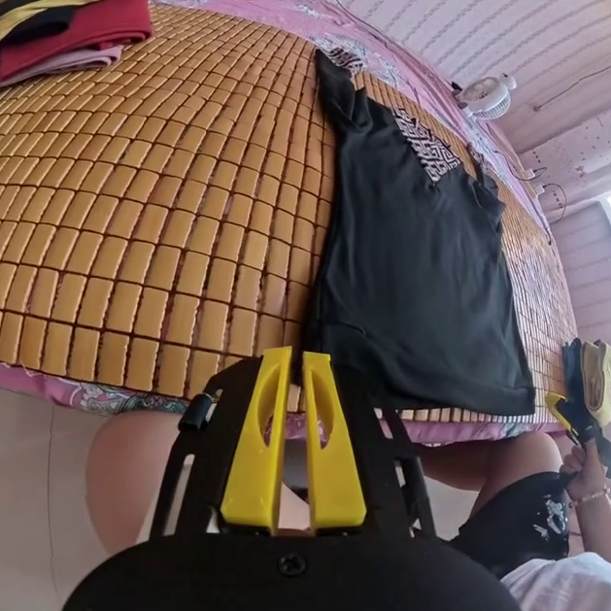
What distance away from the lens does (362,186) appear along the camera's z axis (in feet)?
1.38

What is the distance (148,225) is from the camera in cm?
25.4

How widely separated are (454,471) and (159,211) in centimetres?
87.5

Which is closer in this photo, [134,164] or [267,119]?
[134,164]

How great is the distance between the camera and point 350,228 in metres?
0.37

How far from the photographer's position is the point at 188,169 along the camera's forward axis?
29.6 centimetres

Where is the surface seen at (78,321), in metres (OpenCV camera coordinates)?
(-0.204, 0.006, 0.197)

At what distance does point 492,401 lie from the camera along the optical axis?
0.41m

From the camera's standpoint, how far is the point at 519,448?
1.566 ft

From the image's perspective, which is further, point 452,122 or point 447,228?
point 452,122

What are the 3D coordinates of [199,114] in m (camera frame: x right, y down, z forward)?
(-0.147, -0.280, 0.330)

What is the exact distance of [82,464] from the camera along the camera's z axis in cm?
53.5

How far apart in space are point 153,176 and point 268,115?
0.750 ft

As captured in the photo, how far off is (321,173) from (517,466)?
706 millimetres

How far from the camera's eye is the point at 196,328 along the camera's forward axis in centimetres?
24.3

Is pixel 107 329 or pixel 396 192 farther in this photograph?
pixel 396 192

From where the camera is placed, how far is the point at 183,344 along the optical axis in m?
0.23

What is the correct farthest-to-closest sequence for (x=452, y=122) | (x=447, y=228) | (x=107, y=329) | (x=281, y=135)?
(x=452, y=122) → (x=447, y=228) → (x=281, y=135) → (x=107, y=329)

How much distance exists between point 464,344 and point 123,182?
1.776ft

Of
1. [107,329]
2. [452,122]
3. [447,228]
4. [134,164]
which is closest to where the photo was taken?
[107,329]

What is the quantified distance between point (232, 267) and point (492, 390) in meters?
0.49

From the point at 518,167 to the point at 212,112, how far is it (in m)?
1.89

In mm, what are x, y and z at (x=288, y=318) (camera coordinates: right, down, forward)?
(-17, 13, 290)
